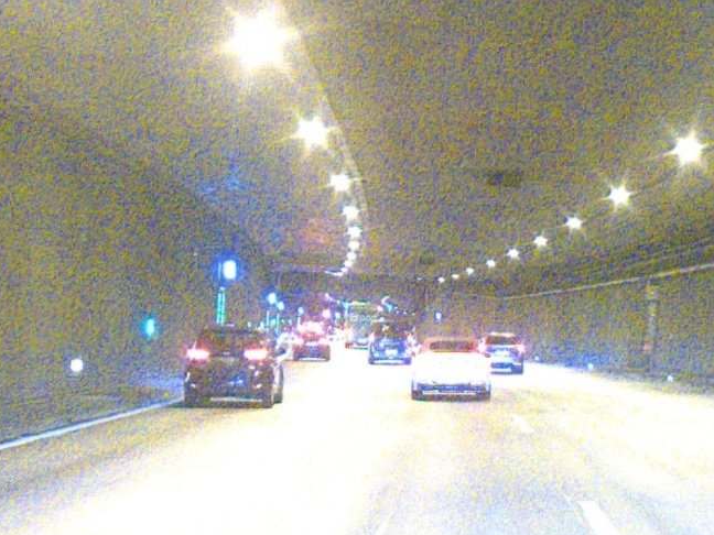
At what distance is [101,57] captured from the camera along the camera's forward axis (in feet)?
88.0

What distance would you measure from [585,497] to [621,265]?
58.3 m

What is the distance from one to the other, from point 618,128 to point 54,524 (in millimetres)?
19022

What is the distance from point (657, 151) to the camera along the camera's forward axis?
34785mm

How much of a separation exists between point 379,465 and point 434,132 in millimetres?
14809

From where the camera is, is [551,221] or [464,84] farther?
[551,221]

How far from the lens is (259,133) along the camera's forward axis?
119 ft

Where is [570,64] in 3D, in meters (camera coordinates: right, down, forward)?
(2.92, -2.65, 24.34)

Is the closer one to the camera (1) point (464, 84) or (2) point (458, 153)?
(1) point (464, 84)

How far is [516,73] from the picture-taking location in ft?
84.3

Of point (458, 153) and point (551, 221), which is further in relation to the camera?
point (551, 221)

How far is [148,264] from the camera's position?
4598 centimetres

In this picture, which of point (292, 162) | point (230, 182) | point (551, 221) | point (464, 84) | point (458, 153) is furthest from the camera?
point (551, 221)

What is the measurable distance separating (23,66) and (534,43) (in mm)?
8647

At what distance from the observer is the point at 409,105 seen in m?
30.0

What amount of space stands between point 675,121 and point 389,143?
8.20 meters

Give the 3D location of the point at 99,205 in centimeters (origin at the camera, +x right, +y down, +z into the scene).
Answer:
(-535, -124, 3858)

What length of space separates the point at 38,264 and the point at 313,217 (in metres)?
30.8

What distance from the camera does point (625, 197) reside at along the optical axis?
154 ft

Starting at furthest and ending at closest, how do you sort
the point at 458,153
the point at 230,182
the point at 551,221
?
the point at 551,221, the point at 230,182, the point at 458,153

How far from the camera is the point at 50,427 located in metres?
27.4

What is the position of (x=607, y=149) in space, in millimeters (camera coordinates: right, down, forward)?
(4917, -2242, 34856)

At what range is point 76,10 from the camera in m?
22.9
